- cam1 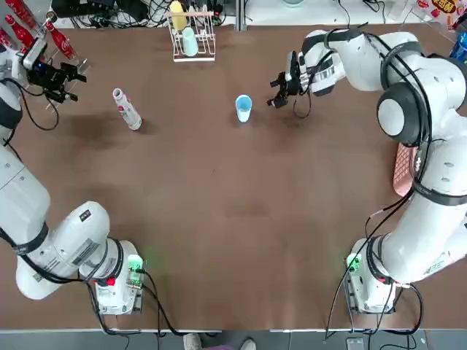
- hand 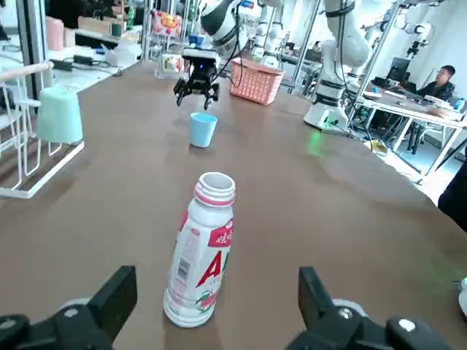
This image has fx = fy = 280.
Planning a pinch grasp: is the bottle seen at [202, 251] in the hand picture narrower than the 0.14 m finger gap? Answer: yep
